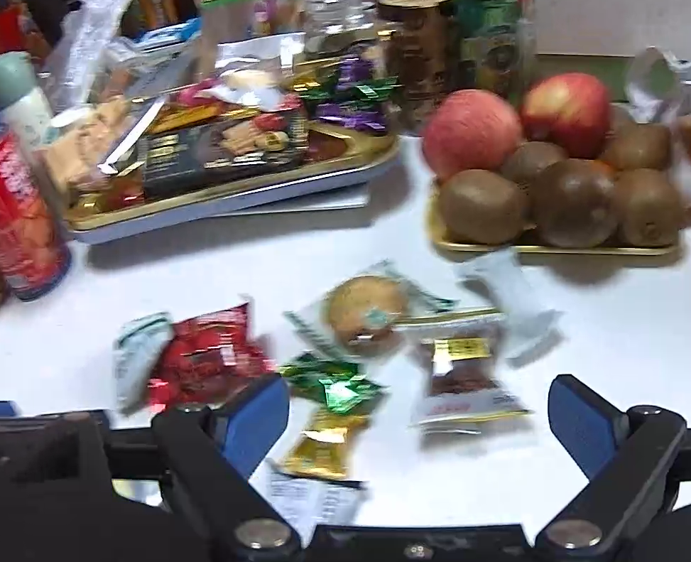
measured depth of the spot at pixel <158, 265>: 39.9 cm
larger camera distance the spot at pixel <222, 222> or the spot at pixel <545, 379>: the spot at pixel <222, 222>
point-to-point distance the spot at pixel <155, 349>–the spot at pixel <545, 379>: 21.9 cm
